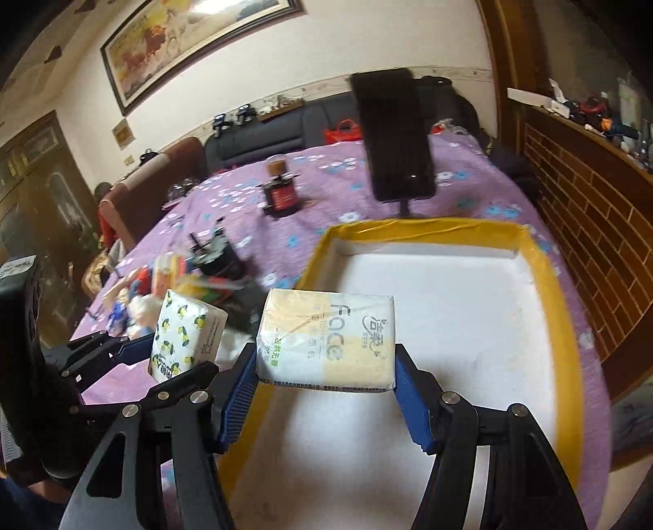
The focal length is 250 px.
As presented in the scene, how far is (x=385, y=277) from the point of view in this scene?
0.855 feet

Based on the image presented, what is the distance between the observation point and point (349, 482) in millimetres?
134

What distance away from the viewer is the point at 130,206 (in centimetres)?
116.8

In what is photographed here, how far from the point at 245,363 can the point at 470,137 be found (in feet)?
4.469

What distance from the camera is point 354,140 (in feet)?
3.310

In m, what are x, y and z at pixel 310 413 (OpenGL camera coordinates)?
(-0.009, -0.105, -0.180)

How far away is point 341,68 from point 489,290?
170.9 cm

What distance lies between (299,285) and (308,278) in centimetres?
1.6

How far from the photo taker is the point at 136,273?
1.225 ft

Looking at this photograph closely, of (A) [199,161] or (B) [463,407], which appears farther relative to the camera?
(A) [199,161]

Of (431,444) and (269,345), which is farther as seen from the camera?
(269,345)

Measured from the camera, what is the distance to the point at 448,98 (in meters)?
1.035

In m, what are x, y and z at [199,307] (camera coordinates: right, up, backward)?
(-0.080, -0.017, -0.150)

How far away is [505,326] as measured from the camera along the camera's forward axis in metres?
0.179

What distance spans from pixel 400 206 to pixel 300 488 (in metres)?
0.324

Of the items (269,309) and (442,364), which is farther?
(442,364)

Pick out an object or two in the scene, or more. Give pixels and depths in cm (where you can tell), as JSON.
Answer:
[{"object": "yellow-rimmed tray", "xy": [569, 326]}, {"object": "yellow-and-white tissue pack", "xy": [327, 341], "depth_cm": 11.2}]

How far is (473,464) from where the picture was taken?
0.043 m
